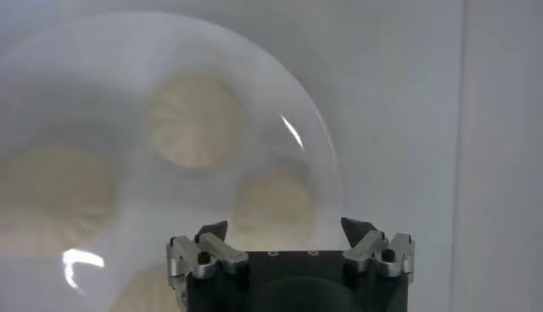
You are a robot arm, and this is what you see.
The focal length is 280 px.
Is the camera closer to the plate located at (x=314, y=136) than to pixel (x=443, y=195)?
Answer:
Yes
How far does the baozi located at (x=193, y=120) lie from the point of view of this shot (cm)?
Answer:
Around 25.2 cm
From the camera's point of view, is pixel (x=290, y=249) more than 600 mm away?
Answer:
No
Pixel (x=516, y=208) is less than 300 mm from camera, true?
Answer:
No
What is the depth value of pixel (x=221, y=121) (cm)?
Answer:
Around 26.0 cm
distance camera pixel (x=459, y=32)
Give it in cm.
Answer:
Around 38.5 cm
